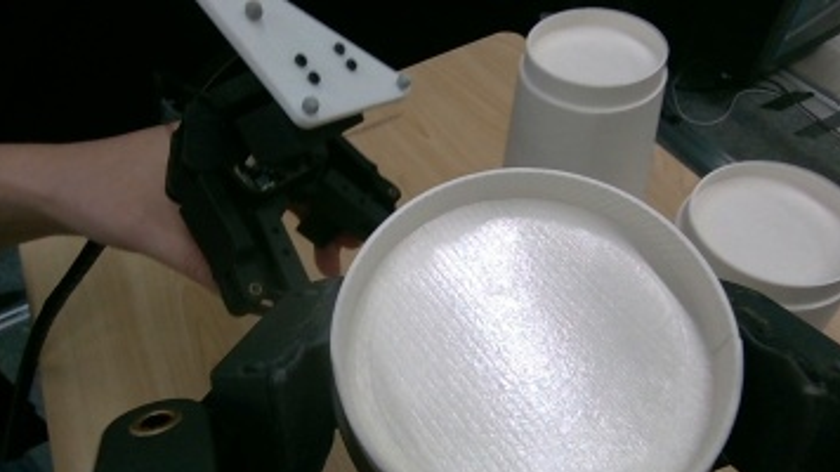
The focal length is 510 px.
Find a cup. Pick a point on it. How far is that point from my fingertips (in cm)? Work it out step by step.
Where the fingertips would meet: pixel (515, 312), depth ≈ 11.2 cm
Cup: pixel (593, 74), depth ≈ 20.7 cm
Ahead = object depth - fingertip depth = 20.7 - 11.2 = 9.5 cm
Right of the fingertips ≈ 3.9 cm
Down from the fingertips ≈ -9.1 cm
Total distance = √(ahead² + right² + down²) = √(9.5² + 3.9² + (-9.1)²) = 13.7 cm
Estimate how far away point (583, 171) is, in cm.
22.4
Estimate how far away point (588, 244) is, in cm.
9.0
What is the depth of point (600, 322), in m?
0.084
